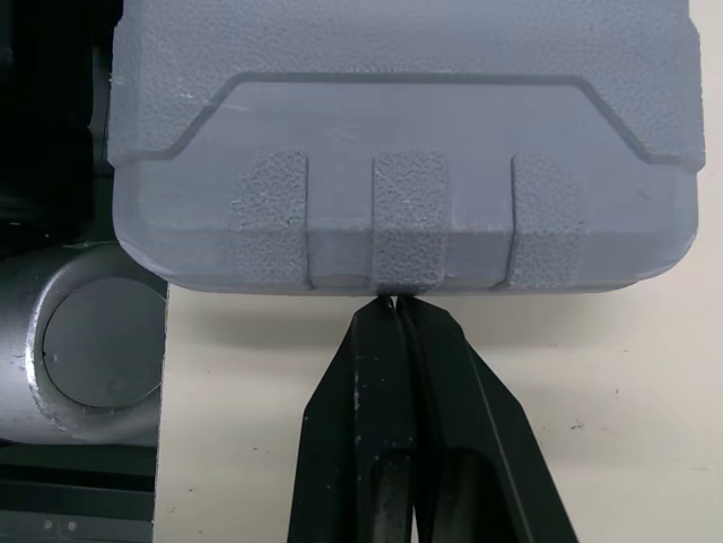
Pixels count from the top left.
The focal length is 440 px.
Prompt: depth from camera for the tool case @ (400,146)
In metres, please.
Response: Approximately 0.076 metres.

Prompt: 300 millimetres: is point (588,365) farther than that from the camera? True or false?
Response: False.

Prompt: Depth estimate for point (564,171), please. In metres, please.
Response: Approximately 0.077 metres.

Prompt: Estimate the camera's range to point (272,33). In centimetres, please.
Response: Approximately 7.9 centimetres.

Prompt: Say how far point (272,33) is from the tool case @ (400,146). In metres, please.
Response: Approximately 0.031 metres.

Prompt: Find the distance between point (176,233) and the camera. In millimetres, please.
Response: Approximately 79 millimetres.

